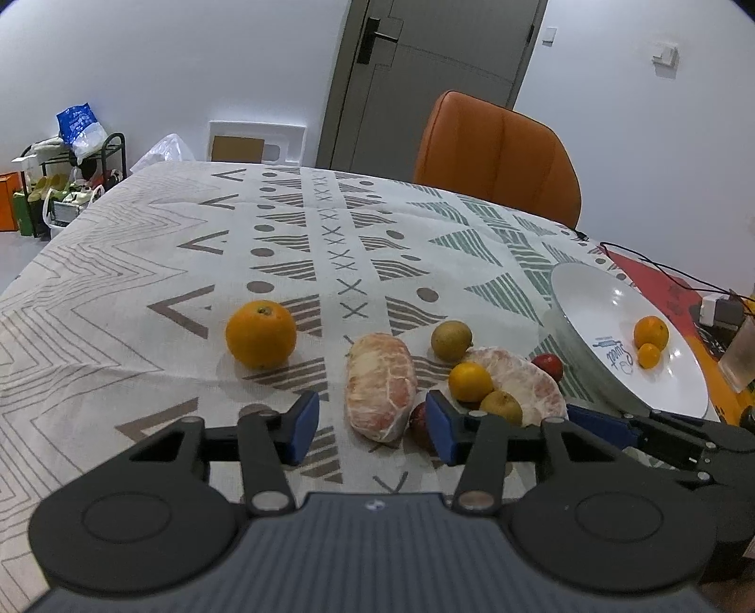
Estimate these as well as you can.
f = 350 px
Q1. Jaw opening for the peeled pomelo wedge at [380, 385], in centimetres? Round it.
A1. 4cm

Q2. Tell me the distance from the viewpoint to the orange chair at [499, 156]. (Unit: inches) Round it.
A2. 29in

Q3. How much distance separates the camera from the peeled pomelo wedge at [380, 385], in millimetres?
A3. 179mm

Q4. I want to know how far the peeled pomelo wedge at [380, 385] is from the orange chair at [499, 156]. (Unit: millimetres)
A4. 747mm

